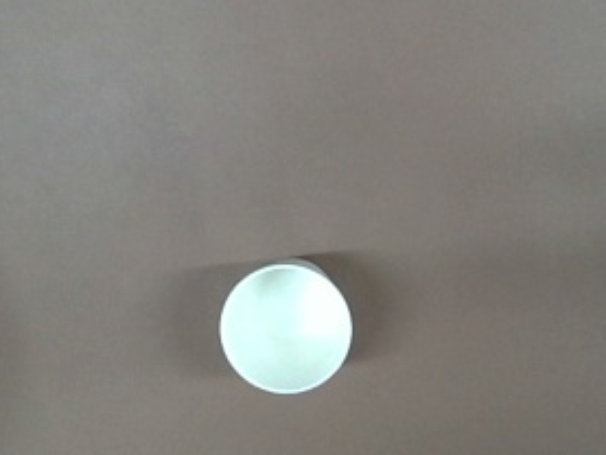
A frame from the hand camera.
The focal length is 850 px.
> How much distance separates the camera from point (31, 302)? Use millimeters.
Relative to the camera, point (31, 302) sits at a depth of 589 mm.
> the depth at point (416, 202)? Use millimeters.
Along the camera's viewing axis, point (416, 202) is 571 mm out.
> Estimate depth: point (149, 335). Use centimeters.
The z-distance from the camera to point (149, 335) is 58.9 cm.
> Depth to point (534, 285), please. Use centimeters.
In this image, the depth of point (534, 285) is roughly 57.6 cm.
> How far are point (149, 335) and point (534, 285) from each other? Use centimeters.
The actual distance between point (149, 335) and point (534, 285) is close to 26.5 cm.
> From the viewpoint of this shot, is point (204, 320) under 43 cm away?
No.
